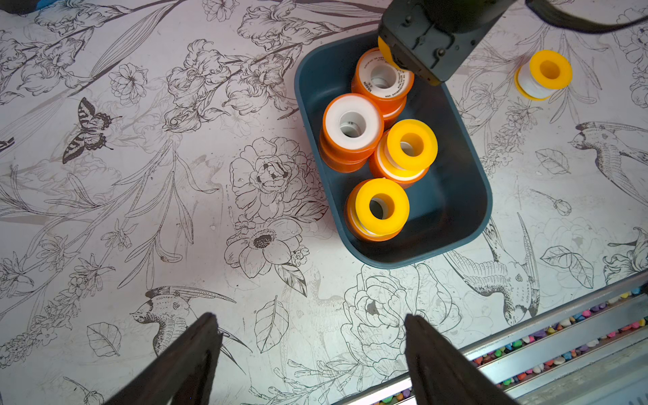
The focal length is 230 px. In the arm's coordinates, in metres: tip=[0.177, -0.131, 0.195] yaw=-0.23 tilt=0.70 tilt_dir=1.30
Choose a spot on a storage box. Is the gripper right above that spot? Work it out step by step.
Storage box: pixel (455, 196)
Where the gripper would land: (309, 280)
Offset right in the picture ≈ 0.176 m
Offset up in the picture ≈ 0.091 m
Picture right, in the arm's axes = (cos(yaw), sin(yaw)) = (cos(-0.23), sin(-0.23)) = (0.974, -0.228)
Picture up, in the arm's axes = (-sin(yaw), cos(yaw)) = (0.228, 0.974)
Move = offset right × picture right + offset up × picture up = 0.176 × (0.974, -0.228) + 0.091 × (0.228, 0.974) = (0.192, 0.049) m
Goal = tip + move = (0.177, -0.131) + (0.192, 0.049) = (0.369, -0.082) m
Distance to move = √(0.192² + 0.049²) = 0.198 m
Lined up (within 0.02 m)? 0.198 ≥ 0.02, so no
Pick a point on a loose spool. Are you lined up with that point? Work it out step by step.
Loose spool: pixel (544, 75)
Where the gripper would land: (309, 280)
Offset right in the picture ≈ 0.330 m
Offset up in the picture ≈ 0.257 m
Picture right, in the arm's axes = (cos(yaw), sin(yaw)) = (cos(-0.23), sin(-0.23)) = (0.974, -0.228)
Picture up, in the arm's axes = (-sin(yaw), cos(yaw)) = (0.228, 0.974)
Move = offset right × picture right + offset up × picture up = 0.330 × (0.974, -0.228) + 0.257 × (0.228, 0.974) = (0.380, 0.175) m
Goal = tip + move = (0.177, -0.131) + (0.380, 0.175) = (0.557, 0.044) m
Distance to move = √(0.380² + 0.175²) = 0.418 m
Lined up (within 0.02 m)? 0.418 ≥ 0.02, so no
